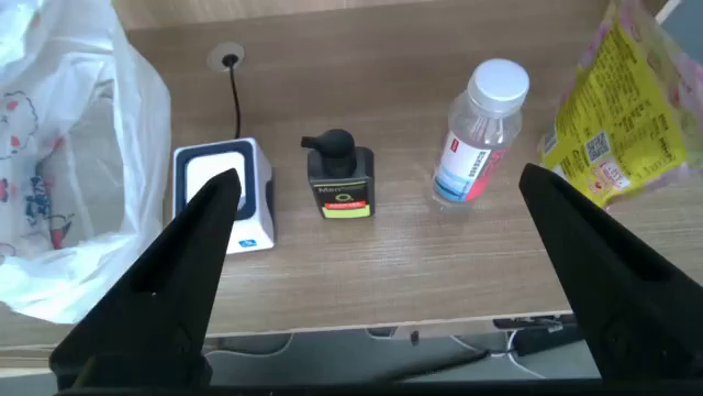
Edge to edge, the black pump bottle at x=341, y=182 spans 0.063 m.
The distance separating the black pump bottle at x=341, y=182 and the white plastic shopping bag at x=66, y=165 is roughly 0.401 m.
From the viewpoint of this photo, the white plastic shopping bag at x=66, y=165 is 0.476 m away.
